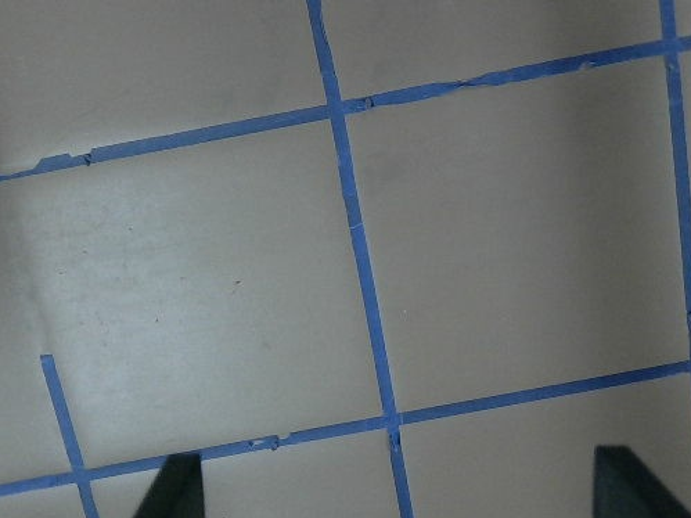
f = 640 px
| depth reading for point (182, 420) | 20 in |
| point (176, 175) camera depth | 18 in |
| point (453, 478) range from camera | 20 in |
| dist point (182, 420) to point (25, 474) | 5 in |
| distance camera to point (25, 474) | 20 in |
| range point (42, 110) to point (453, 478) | 16 in |
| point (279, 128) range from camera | 18 in |
